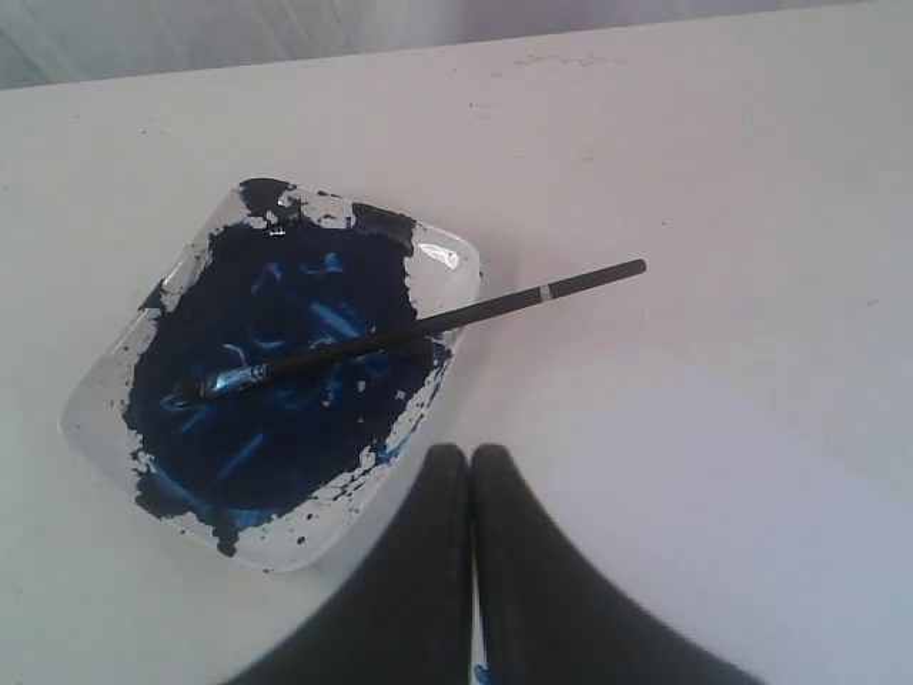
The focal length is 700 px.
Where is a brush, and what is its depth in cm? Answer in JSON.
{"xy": [220, 384], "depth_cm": 45.7}
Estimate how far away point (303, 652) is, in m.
0.07
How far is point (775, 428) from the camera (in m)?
0.37
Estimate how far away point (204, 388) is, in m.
0.46
